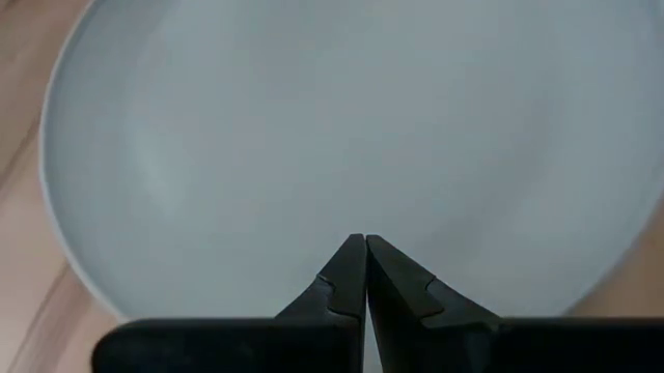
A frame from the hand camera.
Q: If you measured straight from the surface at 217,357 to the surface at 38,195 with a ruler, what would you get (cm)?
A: Approx. 18.1 centimeters.
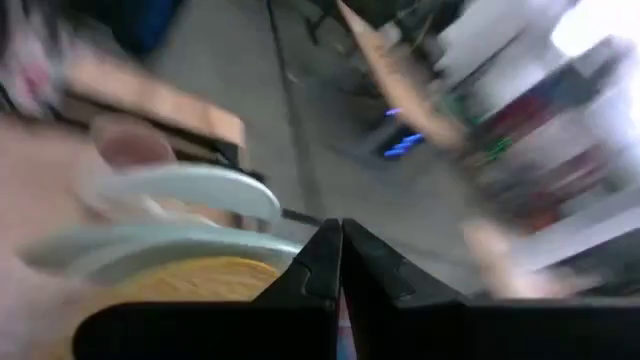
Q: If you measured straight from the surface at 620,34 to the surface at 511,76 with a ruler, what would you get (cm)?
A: Approx. 104.3 centimeters.
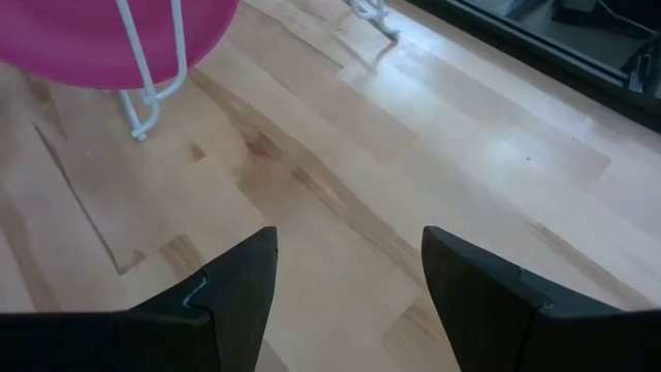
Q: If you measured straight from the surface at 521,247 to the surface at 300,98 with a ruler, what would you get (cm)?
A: Approx. 19.7 centimeters.
